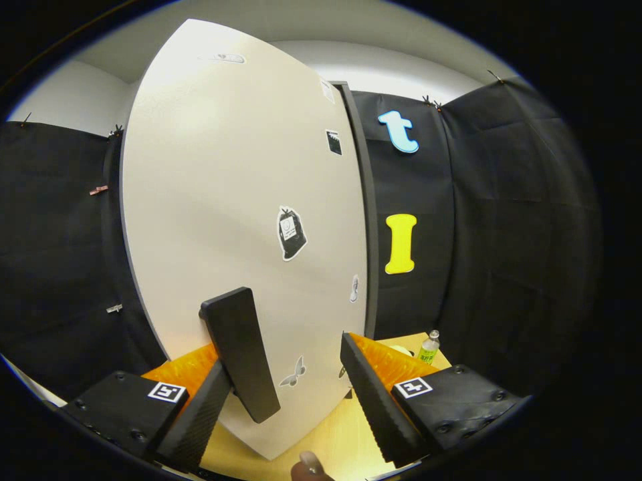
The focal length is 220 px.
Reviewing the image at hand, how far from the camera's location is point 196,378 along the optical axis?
75mm

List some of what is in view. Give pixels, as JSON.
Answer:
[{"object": "green label", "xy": [429, 347]}, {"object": "white shoe cabinet door", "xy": [229, 200]}]

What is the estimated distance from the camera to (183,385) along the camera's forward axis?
0.07 m

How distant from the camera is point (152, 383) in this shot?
0.169 feet

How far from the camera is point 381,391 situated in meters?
0.07
